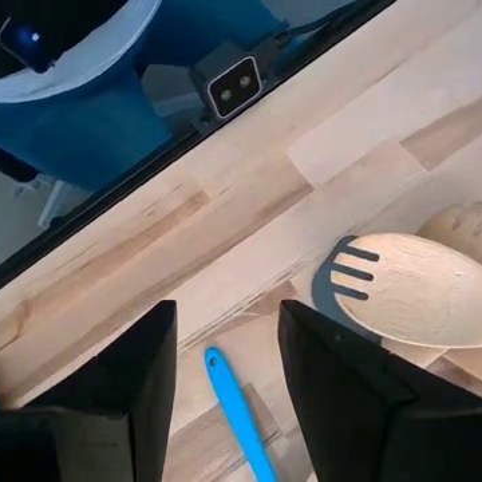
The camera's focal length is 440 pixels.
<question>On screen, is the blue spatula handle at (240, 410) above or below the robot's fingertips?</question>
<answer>In the photo, the blue spatula handle at (240, 410) is below the robot's fingertips.</answer>
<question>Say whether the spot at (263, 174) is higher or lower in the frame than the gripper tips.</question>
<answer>In the frame, the spot at (263, 174) appears higher than the gripper tips.</answer>
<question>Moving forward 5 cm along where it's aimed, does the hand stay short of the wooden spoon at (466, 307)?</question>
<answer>Yes.</answer>
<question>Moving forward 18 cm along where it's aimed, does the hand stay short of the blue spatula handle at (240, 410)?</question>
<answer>No.</answer>
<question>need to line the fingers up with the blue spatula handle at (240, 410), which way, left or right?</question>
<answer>Right.</answer>
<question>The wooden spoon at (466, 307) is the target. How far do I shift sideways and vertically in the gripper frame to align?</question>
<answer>To line the gripper up with the wooden spoon at (466, 307) in its own frame, it should move 14.5 cm to the right and 6.5 cm down.</answer>
